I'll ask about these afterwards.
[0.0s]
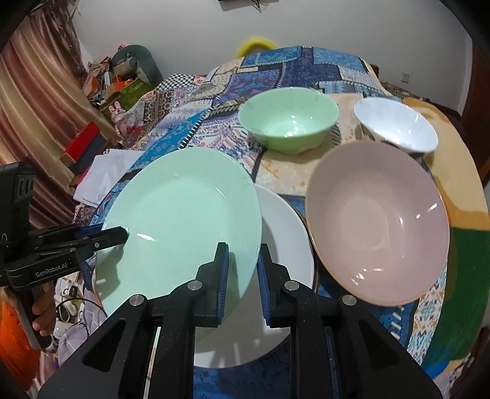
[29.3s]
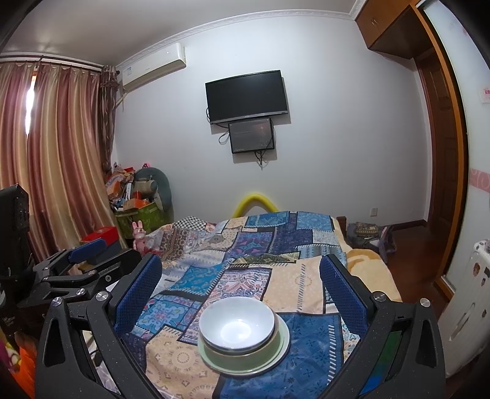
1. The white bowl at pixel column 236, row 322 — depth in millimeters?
about 353mm
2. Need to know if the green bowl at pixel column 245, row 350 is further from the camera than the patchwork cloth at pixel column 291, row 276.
no
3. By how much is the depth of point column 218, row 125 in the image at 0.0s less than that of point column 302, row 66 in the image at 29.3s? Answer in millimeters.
1033mm
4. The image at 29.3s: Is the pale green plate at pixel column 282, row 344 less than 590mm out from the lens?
yes
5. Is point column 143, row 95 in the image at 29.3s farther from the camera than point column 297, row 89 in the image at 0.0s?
yes
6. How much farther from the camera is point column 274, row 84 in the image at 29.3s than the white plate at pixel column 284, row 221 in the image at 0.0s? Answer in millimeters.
1267mm
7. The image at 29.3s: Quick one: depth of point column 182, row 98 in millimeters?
about 1694mm
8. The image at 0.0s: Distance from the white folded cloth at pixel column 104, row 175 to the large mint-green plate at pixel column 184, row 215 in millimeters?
about 747mm
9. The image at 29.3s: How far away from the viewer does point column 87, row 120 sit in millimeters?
about 1406mm
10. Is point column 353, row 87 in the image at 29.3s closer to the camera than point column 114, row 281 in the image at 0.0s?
no
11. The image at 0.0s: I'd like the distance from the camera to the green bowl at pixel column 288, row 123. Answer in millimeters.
about 284mm
